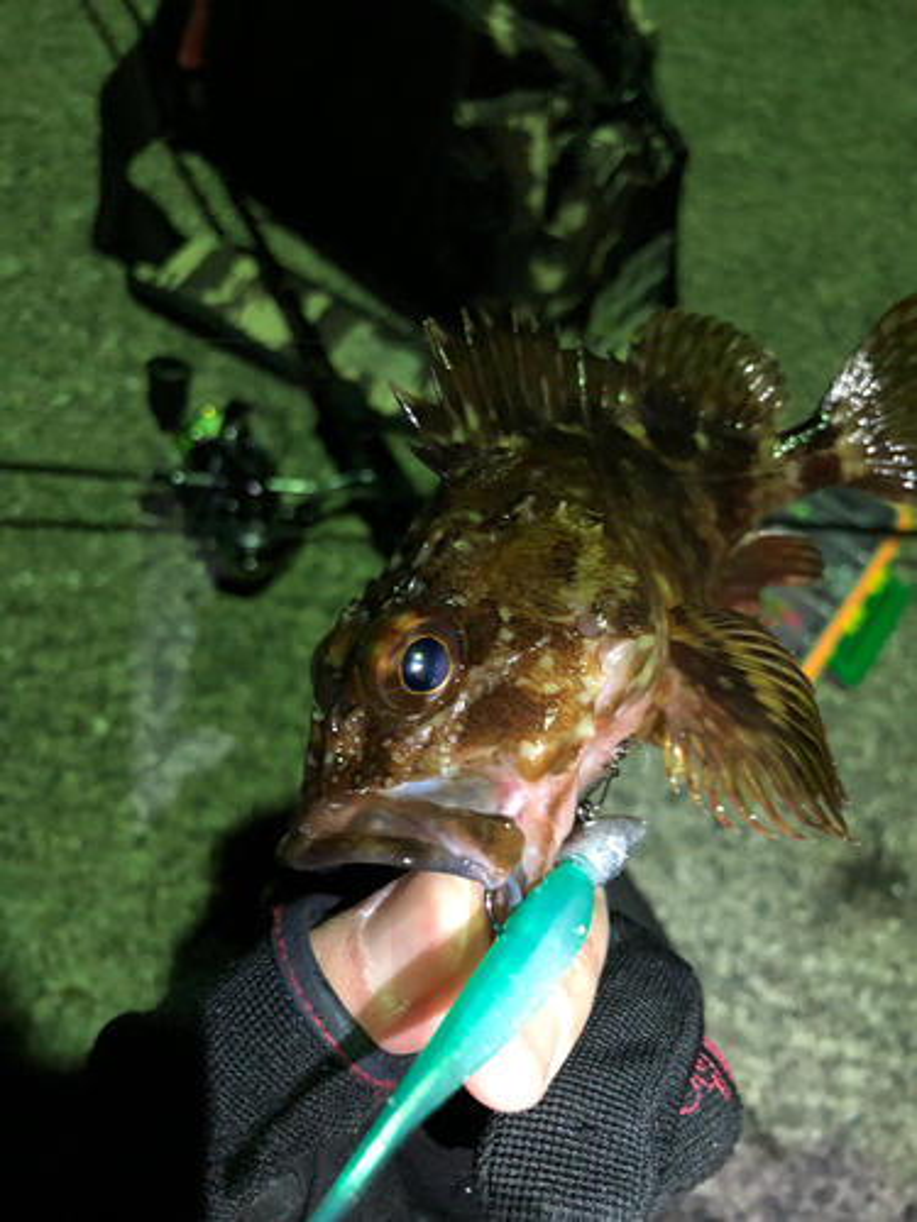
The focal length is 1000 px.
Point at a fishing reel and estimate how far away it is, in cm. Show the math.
Pixel: (235, 485)
Edges: (147, 362), (292, 556)
Span in pixels = √((292 − 147)² + (556 − 362)²) = 242 px
Real span ≈ 9.5 cm
Depth = focal length × real span / span in pixels = 1000 × 9.5 / 242 = 39.3 cm
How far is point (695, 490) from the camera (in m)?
0.24
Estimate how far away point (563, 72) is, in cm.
37.6
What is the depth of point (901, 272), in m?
0.54
